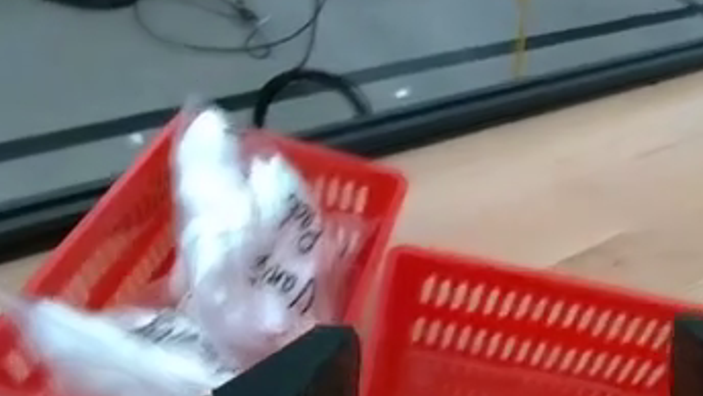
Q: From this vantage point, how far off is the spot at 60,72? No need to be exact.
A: 1.9 m
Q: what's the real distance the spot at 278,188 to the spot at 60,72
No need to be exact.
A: 1.8 m
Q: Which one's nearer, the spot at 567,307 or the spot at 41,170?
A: the spot at 567,307
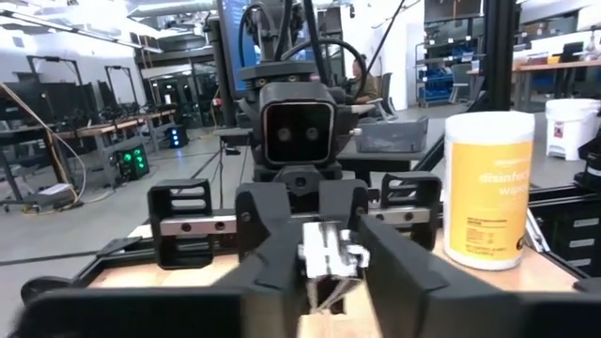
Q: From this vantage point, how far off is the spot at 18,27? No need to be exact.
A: 4.3 m
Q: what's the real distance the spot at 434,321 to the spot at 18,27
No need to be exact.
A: 6.2 m
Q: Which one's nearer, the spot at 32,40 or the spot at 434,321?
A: the spot at 434,321
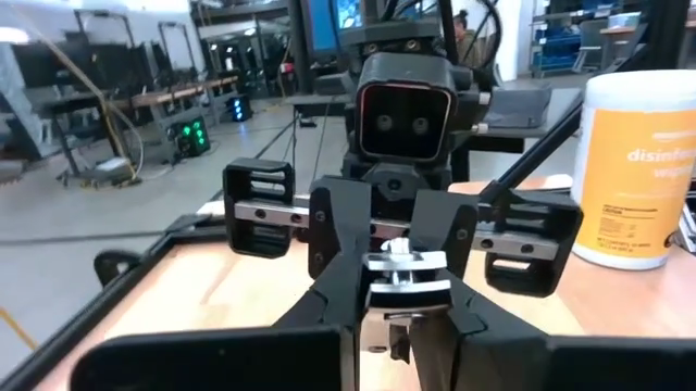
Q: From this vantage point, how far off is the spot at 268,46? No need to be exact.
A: 5.3 m
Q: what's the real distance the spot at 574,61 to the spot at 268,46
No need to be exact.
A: 4.5 m
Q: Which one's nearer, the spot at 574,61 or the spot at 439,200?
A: the spot at 439,200
